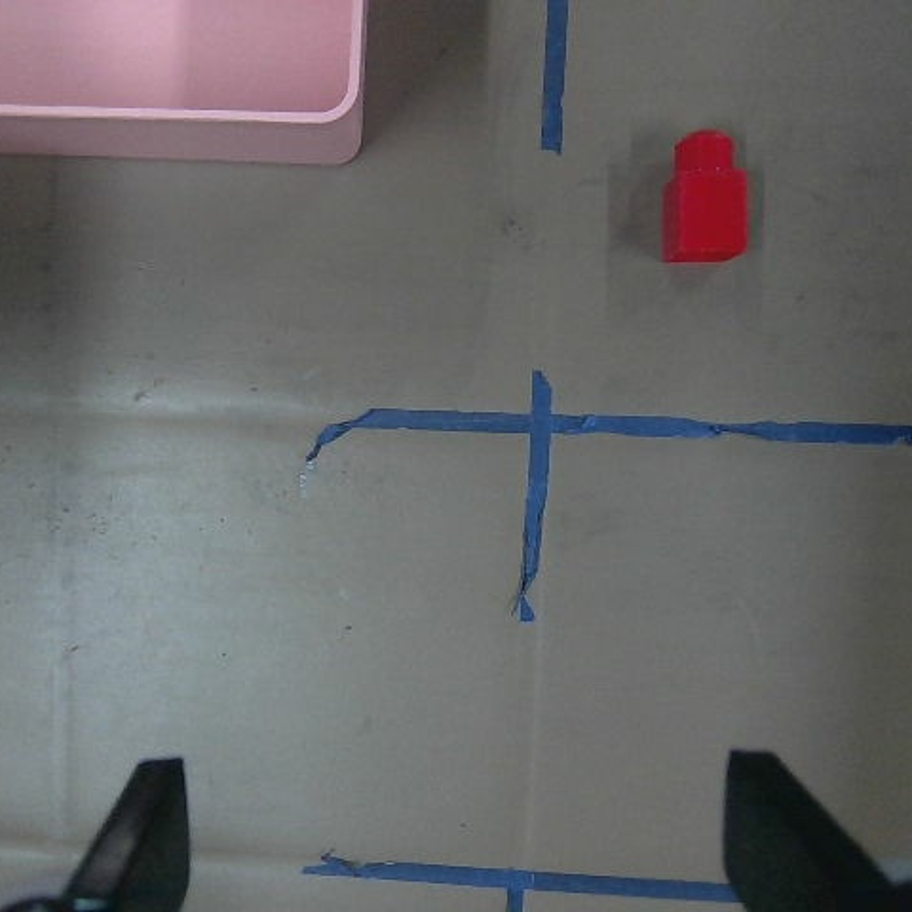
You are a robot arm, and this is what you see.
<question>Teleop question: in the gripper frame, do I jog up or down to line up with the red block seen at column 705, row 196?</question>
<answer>up</answer>
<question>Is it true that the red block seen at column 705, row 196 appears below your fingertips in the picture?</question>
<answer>no</answer>
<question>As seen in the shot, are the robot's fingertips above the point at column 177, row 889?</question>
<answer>yes</answer>
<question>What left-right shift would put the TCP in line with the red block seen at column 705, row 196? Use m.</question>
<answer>0.133 m to the right</answer>
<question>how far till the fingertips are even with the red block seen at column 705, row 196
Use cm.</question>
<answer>about 26.1 cm</answer>
